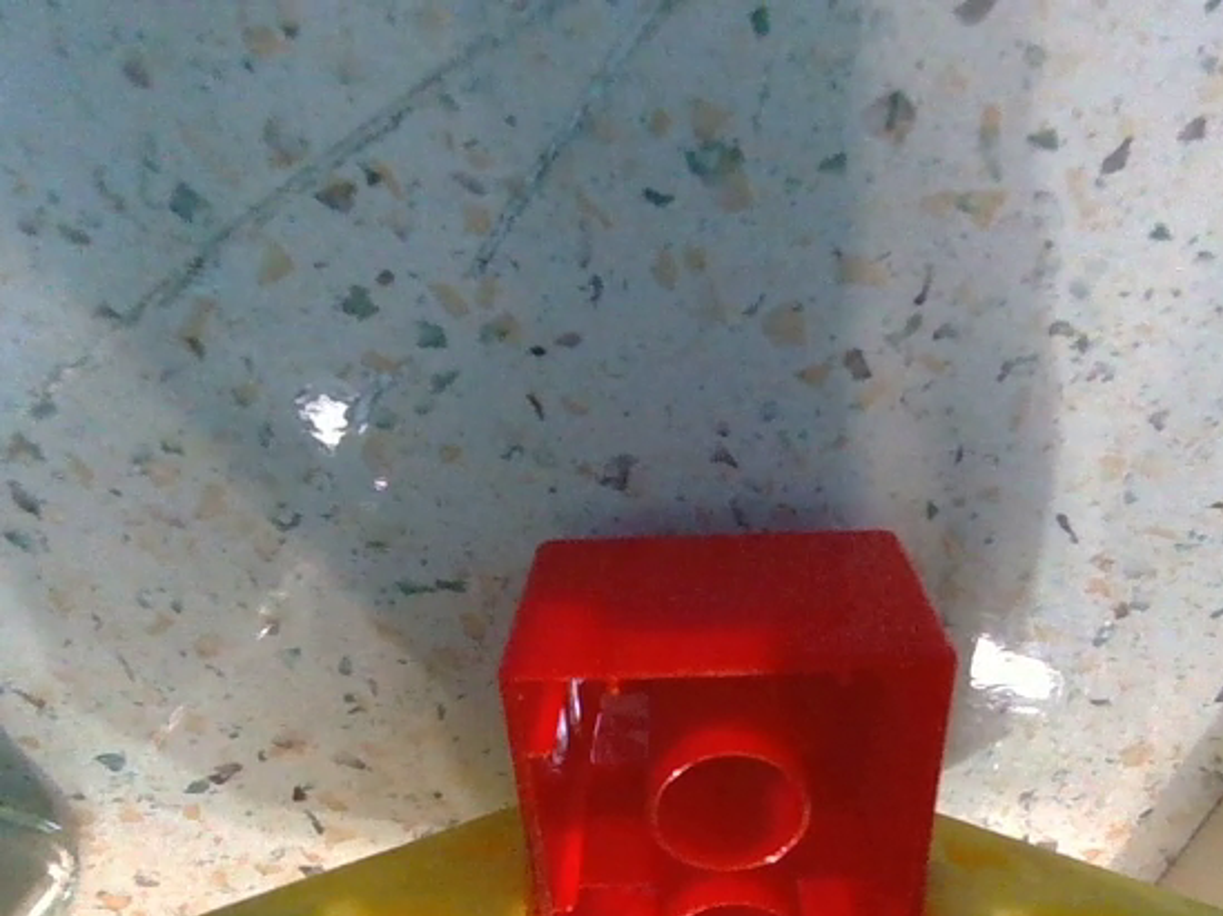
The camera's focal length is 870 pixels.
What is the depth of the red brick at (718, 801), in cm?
7.1
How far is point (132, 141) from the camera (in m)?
0.064
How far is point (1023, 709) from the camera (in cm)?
9.3
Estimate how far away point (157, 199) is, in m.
0.066
